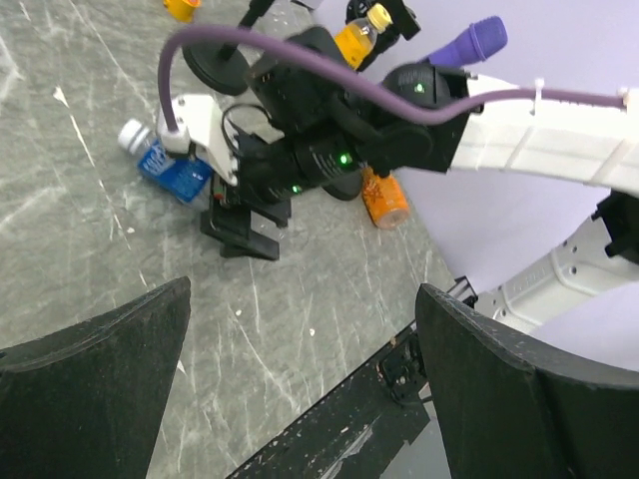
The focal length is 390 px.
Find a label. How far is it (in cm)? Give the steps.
Pixel: (183, 177)
Endpoints: (148, 150), (202, 187)
Apparent size = √((202 - 148)² + (187 - 150)²) = 65 px
True size ≈ 6.5 cm
Depth = focal length × true size / apparent size = 390 × 6.5 / 65 = 39.0 cm
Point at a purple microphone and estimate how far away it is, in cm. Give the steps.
Pixel: (484, 37)
Endpoints: (459, 35), (477, 62)
Apparent size = √((477 - 459)² + (62 - 35)²) = 32 px
True size ≈ 4.1 cm
Depth = focal length × true size / apparent size = 390 × 4.1 / 32 = 50.0 cm
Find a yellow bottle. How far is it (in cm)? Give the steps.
Pixel: (355, 40)
Endpoints: (351, 20), (374, 44)
Apparent size = √((374 - 351)² + (44 - 20)²) = 33 px
True size ≈ 4.5 cm
Depth = focal length × true size / apparent size = 390 × 4.5 / 33 = 53.2 cm
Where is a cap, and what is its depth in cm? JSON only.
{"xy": [377, 15], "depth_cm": 51.8}
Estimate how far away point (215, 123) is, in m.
0.33
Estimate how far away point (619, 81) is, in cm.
61.3
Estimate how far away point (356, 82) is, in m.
0.23
